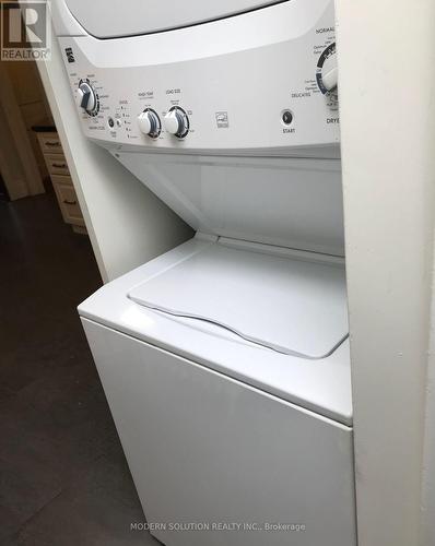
The large round dial near (x=327, y=71) lies at roughly 1.2 meters from the camera.
The nearer to the camera, of the wooden cabinet and the washer lid near (x=257, y=297), is the washer lid.
From the wooden cabinet near (x=61, y=179) to the washer lid near (x=257, y=297) it is 3.4 meters.
